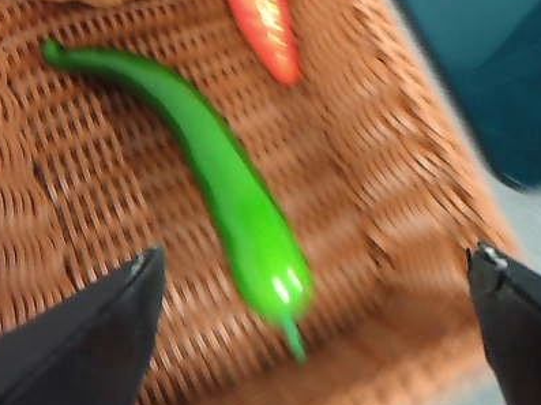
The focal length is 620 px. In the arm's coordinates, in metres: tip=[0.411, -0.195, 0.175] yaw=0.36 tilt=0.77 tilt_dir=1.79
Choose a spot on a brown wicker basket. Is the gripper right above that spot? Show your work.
Brown wicker basket: at (44, 176)
Going straight down, the gripper lands at: (279, 327)
Error right in the image ≈ -0.102 m
Error up in the image ≈ 0.064 m
Image right, in the arm's axes = (cos(yaw), sin(yaw)) = (cos(0.36), sin(0.36)) = (0.936, 0.352)
Image up, in the arm's axes = (-sin(yaw), cos(yaw)) = (-0.352, 0.936)
Move = error right × image right + error up × image up = -0.102 × (0.936, 0.352) + 0.064 × (-0.352, 0.936) = (-0.118, 0.024) m
Target = tip + move = (0.411, -0.195) + (-0.118, 0.024) = (0.293, -0.171) m
Distance to move = √((-0.118)² + 0.024²) = 0.120 m
Lined up (within 0.02 m)? 0.120 ≥ 0.02, so no
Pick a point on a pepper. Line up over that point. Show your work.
Pepper: at (265, 258)
Going straight down, the gripper lands at: (279, 327)
Error right in the image ≈ -0.007 m
Error up in the image ≈ 0.025 m
Image right, in the arm's axes = (cos(yaw), sin(yaw)) = (cos(0.36), sin(0.36)) = (0.936, 0.352)
Image up, in the arm's axes = (-sin(yaw), cos(yaw)) = (-0.352, 0.936)
Move = error right × image right + error up × image up = -0.007 × (0.936, 0.352) + 0.025 × (-0.352, 0.936) = (-0.015, 0.021) m
Target = tip + move = (0.411, -0.195) + (-0.015, 0.021) = (0.396, -0.174) m
Distance to move = √((-0.015)² + 0.021²) = 0.026 m
Lined up to begin with (within 0.02 m)? 0.026 ≥ 0.02, so no
